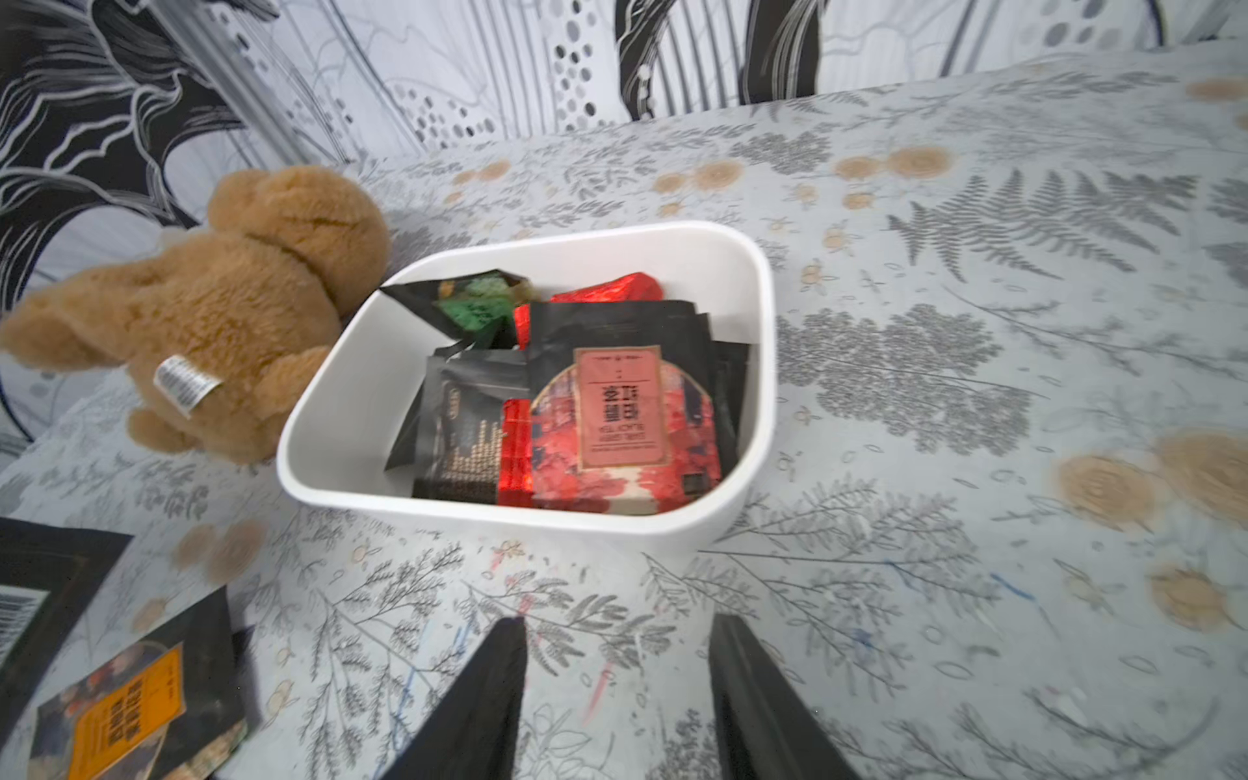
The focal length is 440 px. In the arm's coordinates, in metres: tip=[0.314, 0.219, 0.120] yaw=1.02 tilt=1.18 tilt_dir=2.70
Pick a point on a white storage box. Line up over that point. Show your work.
White storage box: pixel (708, 266)
Going straight down, the gripper lands at: (690, 705)
Error right in the image ≈ 0.037 m
Error up in the image ≈ 0.183 m
Image right, in the arm's axes = (cos(yaw), sin(yaw)) = (cos(1.02), sin(1.02)) = (0.523, 0.852)
Image up, in the arm's axes = (-sin(yaw), cos(yaw)) = (-0.852, 0.523)
Move = error right × image right + error up × image up = 0.037 × (0.523, 0.852) + 0.183 × (-0.852, 0.523) = (-0.137, 0.127) m
Goal = tip + move = (0.314, 0.219) + (-0.137, 0.127) = (0.177, 0.346) m
Distance to move = √((-0.137)² + 0.127²) = 0.187 m
Lined up to begin with (within 0.02 m)? 0.187 ≥ 0.02, so no
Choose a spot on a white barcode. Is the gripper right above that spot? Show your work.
White barcode: pixel (179, 380)
Going straight down, the gripper lands at: (690, 705)
Error right in the image ≈ -0.259 m
Error up in the image ≈ 0.137 m
Image right, in the arm's axes = (cos(yaw), sin(yaw)) = (cos(1.02), sin(1.02)) = (0.523, 0.852)
Image up, in the arm's axes = (-sin(yaw), cos(yaw)) = (-0.852, 0.523)
Move = error right × image right + error up × image up = -0.259 × (0.523, 0.852) + 0.137 × (-0.852, 0.523) = (-0.252, -0.149) m
Goal = tip + move = (0.314, 0.219) + (-0.252, -0.149) = (0.062, 0.070) m
Distance to move = √((-0.252)² + (-0.149)²) = 0.293 m
Lined up (within 0.02 m)? 0.293 ≥ 0.02, so no
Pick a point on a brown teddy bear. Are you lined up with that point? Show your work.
Brown teddy bear: pixel (218, 320)
Going straight down, the gripper lands at: (690, 705)
Error right in the image ≈ -0.238 m
Error up in the image ≈ 0.165 m
Image right, in the arm's axes = (cos(yaw), sin(yaw)) = (cos(1.02), sin(1.02)) = (0.523, 0.852)
Image up, in the arm's axes = (-sin(yaw), cos(yaw)) = (-0.852, 0.523)
Move = error right × image right + error up × image up = -0.238 × (0.523, 0.852) + 0.165 × (-0.852, 0.523) = (-0.265, -0.116) m
Goal = tip + move = (0.314, 0.219) + (-0.265, -0.116) = (0.049, 0.103) m
Distance to move = √((-0.265)² + (-0.116)²) = 0.289 m
Lined up (within 0.02 m)? 0.289 ≥ 0.02, so no
